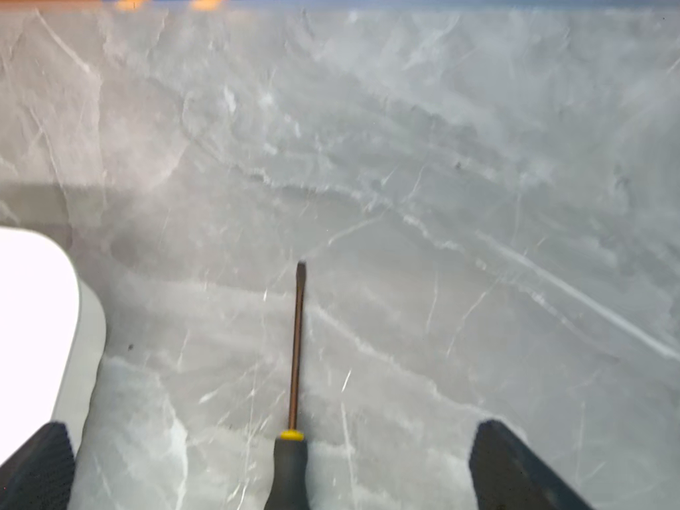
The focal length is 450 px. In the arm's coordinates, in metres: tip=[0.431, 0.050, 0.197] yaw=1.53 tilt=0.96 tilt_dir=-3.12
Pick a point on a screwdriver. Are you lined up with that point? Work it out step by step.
Screwdriver: pixel (289, 492)
Going straight down, the gripper lands at: (314, 454)
Error right in the picture ≈ -0.013 m
Error up in the picture ≈ -0.017 m
Picture right, in the arm's axes = (cos(yaw), sin(yaw)) = (cos(1.53), sin(1.53)) = (0.041, 0.999)
Picture up, in the arm's axes = (-sin(yaw), cos(yaw)) = (-0.999, 0.041)
Move = error right × picture right + error up × picture up = -0.013 × (0.041, 0.999) + (-0.017) × (-0.999, 0.041) = (0.016, -0.014) m
New position = tip + move = (0.431, 0.050) + (0.016, -0.014) = (0.447, 0.036) m
Distance to move = √(0.016² + (-0.014)²) = 0.021 m
Lined up (within 0.02 m)? 0.021 ≥ 0.02, so no
